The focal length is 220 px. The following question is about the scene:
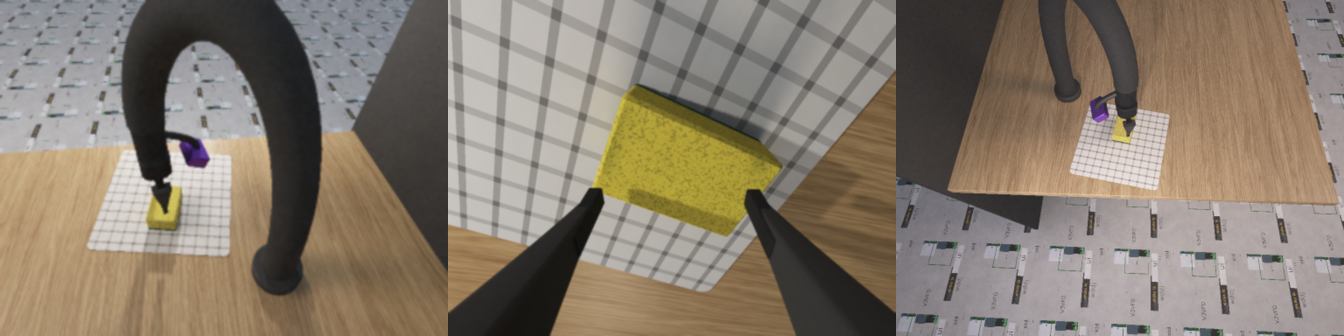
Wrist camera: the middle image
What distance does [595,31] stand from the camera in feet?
0.37

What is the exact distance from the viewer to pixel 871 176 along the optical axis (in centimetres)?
15.6

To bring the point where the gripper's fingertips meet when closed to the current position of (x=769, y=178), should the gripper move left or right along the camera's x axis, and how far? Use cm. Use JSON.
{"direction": "right", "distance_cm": 4.9}

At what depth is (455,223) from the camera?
17.6cm

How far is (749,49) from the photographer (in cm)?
11.7

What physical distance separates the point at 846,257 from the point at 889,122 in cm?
12.7

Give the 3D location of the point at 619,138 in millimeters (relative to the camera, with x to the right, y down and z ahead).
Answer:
(-25, -14, 102)

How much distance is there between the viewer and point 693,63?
120 millimetres

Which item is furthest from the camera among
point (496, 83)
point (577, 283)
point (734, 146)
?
point (577, 283)

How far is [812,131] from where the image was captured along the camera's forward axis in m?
0.14

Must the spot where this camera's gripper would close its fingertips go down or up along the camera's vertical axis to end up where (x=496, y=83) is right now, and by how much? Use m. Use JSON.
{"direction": "up", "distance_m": 0.062}

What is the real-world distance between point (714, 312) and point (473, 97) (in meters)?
0.28

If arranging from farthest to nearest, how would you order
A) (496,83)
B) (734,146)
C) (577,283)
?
(577,283) → (496,83) → (734,146)

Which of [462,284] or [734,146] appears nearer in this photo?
[734,146]

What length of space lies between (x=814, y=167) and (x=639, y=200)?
123 mm

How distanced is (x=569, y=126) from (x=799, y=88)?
0.459 ft

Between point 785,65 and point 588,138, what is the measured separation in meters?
0.12

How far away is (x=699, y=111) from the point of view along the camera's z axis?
133 millimetres

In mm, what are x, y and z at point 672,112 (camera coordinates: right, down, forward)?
(0, -26, 102)

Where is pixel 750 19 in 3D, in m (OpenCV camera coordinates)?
(0.040, -0.075, 0.111)

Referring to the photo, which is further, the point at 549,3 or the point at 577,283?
the point at 577,283

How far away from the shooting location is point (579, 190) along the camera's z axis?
16.1 centimetres

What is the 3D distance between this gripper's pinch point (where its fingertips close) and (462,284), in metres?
0.26

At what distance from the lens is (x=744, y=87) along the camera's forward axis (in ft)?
0.41

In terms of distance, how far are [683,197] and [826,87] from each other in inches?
4.10

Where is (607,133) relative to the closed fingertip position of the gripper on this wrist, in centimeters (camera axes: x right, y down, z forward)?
(-4.2, -3.5, 3.3)

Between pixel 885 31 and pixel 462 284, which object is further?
pixel 462 284
